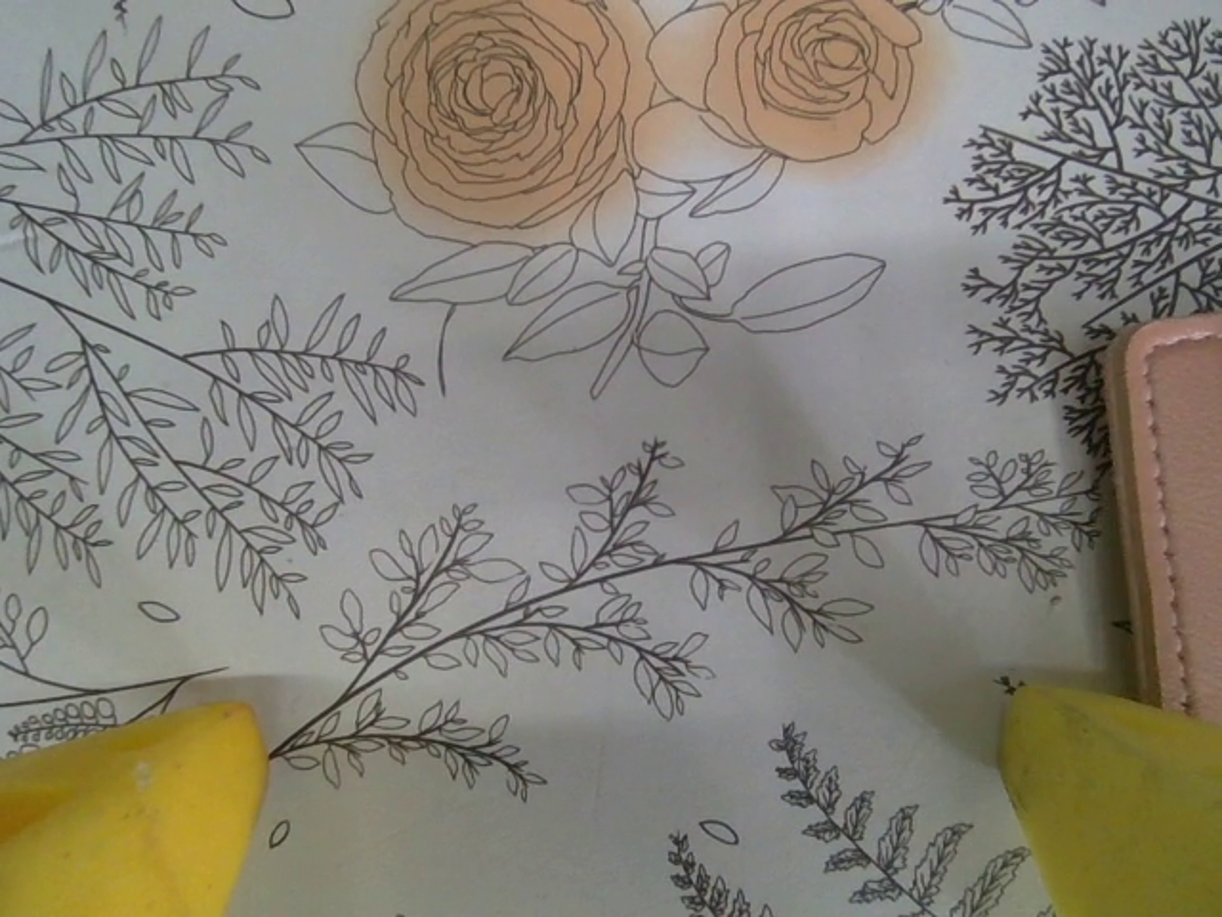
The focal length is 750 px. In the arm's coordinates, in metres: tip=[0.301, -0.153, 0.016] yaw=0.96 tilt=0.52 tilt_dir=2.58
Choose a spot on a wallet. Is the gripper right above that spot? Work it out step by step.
Wallet: at (1165, 367)
Where the gripper would land: (632, 726)
Error right in the image: about 0.064 m
Error up in the image: about 0.043 m
Image right, in the arm's axes = (cos(yaw), sin(yaw)) = (cos(0.96), sin(0.96)) = (0.574, 0.819)
Image up, in the arm's axes = (-sin(yaw), cos(yaw)) = (-0.819, 0.574)
Move = error right * image right + error up * image up = 0.064 * (0.574, 0.819) + 0.043 * (-0.819, 0.574) = (0.002, 0.077) m
Goal = tip + move = (0.301, -0.153) + (0.002, 0.077) = (0.303, -0.076) m
Distance to move = sqrt(0.002^2 + 0.077^2) = 0.077 m
Lined up (within 0.02 m)? 0.077 >= 0.02, so no
